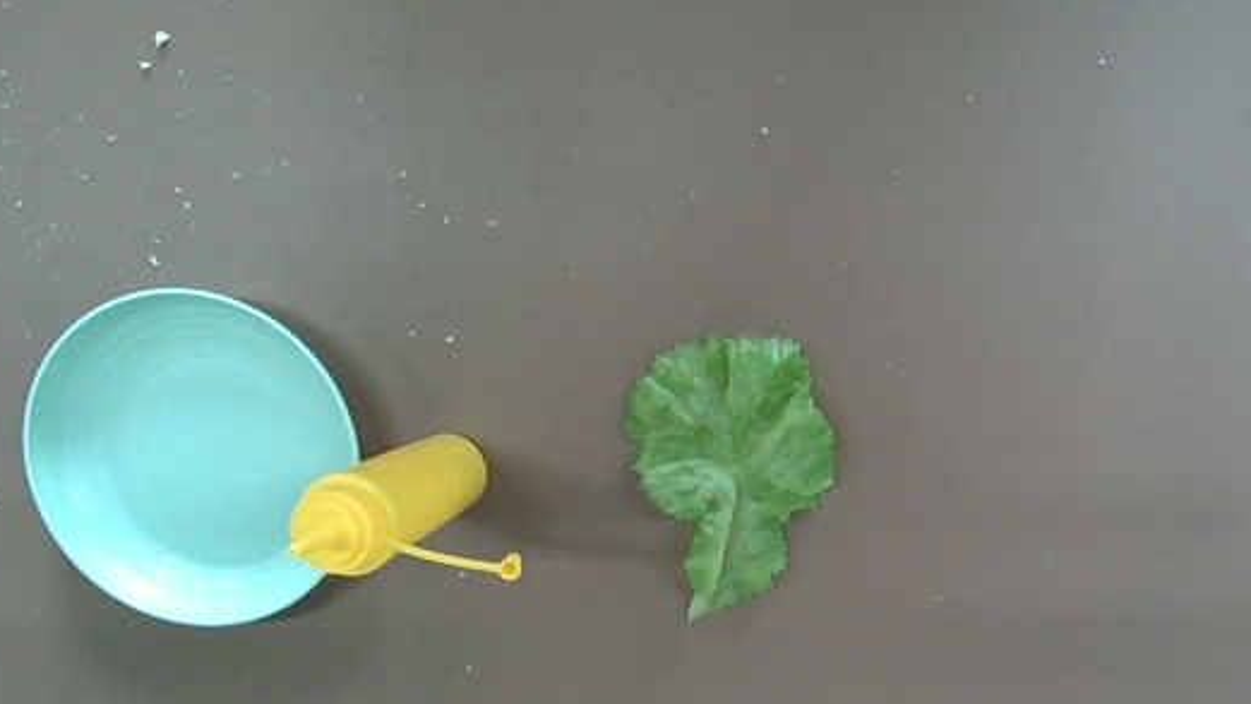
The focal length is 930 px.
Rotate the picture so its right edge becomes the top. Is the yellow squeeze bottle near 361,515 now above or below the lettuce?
below
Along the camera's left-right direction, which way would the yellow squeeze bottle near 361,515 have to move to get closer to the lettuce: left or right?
right
